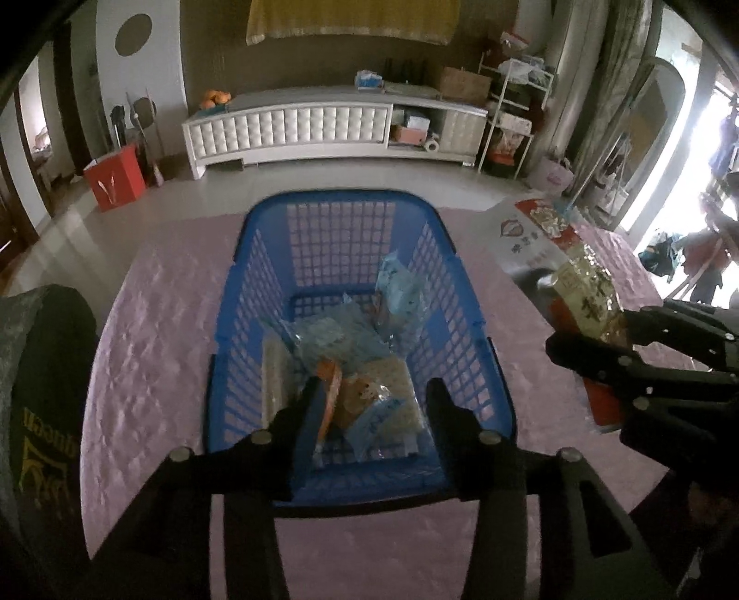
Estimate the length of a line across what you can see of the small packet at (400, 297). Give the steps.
Actual size: about 9.4 cm
Edge pixels: (399, 261), (403, 356)
Apparent size = sqrt((403 - 399)^2 + (356 - 261)^2) = 95 px
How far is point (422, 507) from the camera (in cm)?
20.7
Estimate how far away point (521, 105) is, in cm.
114.1
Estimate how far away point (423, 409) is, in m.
0.255
